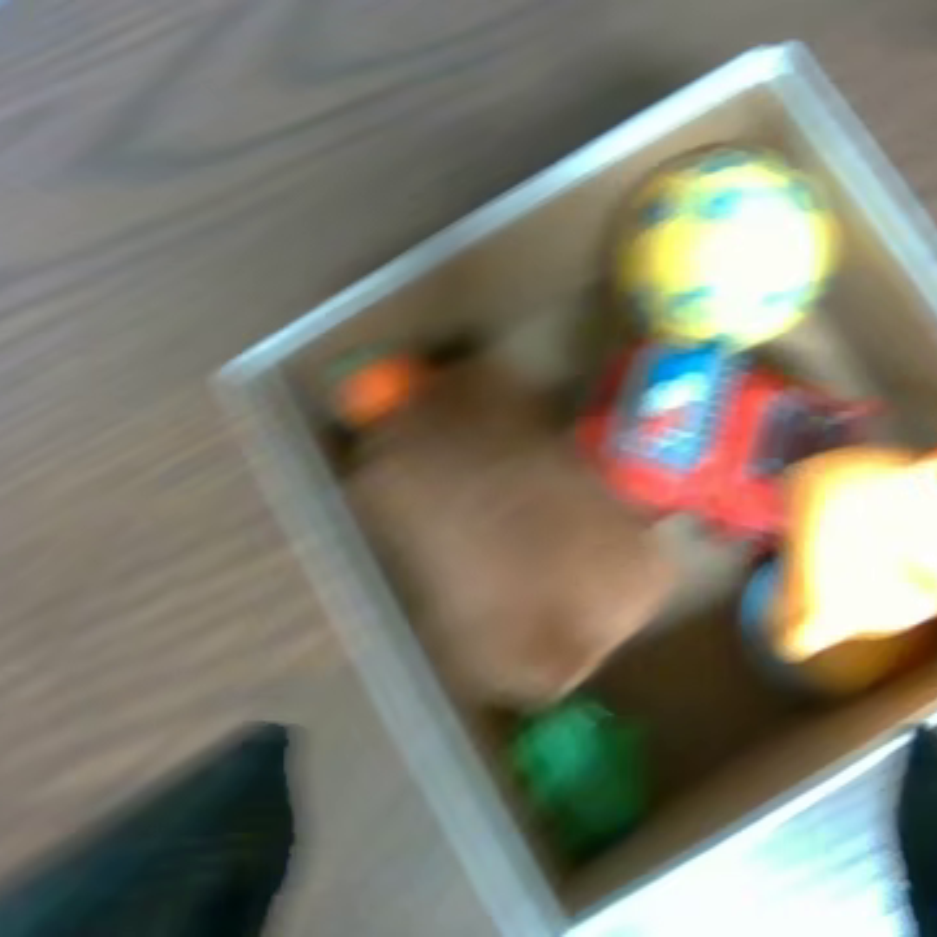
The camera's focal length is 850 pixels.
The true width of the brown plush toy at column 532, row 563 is 7 centimeters.
